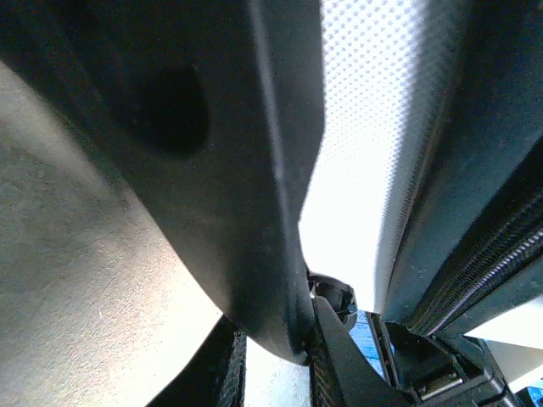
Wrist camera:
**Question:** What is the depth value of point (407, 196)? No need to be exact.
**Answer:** around 79 mm

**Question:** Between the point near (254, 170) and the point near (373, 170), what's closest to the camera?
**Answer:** the point near (254, 170)

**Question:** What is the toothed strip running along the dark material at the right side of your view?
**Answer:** A zipper

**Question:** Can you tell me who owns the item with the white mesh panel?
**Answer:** No, I can't tell who owns it from this photo.

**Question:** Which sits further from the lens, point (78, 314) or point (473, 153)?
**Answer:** point (78, 314)

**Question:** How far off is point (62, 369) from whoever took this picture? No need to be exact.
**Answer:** around 87 mm

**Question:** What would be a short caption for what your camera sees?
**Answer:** Close-up of dark material and white mesh

